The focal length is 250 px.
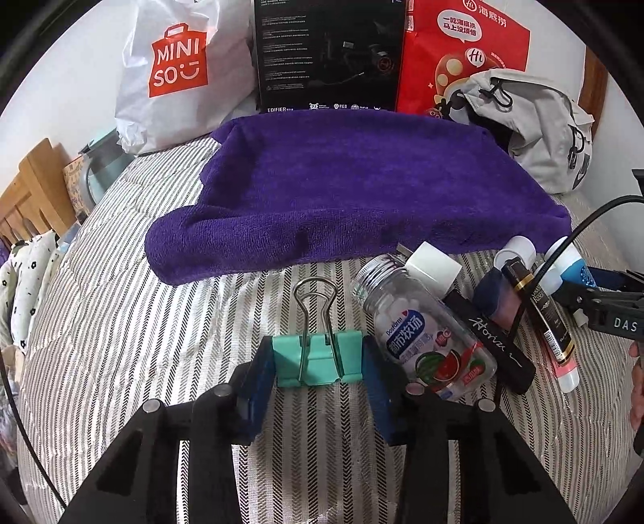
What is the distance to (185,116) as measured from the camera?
250 millimetres

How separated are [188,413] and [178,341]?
0.229 feet

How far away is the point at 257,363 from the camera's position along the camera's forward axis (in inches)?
3.78

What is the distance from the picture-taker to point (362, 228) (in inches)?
5.43

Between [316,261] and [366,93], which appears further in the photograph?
[366,93]

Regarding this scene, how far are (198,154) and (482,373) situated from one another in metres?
0.358

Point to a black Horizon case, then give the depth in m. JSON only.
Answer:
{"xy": [495, 343], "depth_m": 0.112}

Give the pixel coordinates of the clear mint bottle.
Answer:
(423, 338)

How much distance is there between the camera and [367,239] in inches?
5.66

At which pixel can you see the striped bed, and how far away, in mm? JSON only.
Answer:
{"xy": [120, 322], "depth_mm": 132}

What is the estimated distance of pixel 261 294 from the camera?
0.146m

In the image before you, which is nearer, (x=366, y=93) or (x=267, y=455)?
(x=267, y=455)

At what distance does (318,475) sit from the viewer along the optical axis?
0.087 m

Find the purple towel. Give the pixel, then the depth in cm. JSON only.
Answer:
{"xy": [354, 189], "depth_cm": 20.0}

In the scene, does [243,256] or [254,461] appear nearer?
[254,461]

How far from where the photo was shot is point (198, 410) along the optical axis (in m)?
0.065

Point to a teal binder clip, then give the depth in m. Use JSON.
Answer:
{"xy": [317, 358], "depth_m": 0.112}

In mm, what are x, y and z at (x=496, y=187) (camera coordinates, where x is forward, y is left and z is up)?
(218, -207, 108)

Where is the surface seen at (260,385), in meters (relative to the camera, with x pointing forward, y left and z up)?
(0.084, 0.022, -0.039)

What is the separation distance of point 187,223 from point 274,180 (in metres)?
0.107

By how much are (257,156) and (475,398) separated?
27.6 cm

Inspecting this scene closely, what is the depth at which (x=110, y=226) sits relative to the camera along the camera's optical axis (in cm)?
19.7
